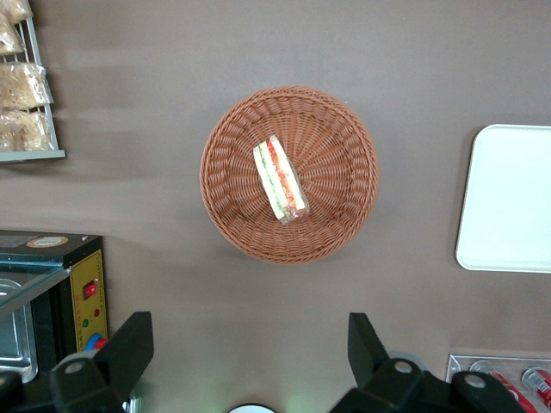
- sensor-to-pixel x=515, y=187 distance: 59.1 centimeters
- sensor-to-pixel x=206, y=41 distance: 55.6 centimeters
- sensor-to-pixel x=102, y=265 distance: 63.2 centimeters
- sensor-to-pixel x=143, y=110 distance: 58.3 centimeters
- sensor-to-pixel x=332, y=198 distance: 59.6 centimeters
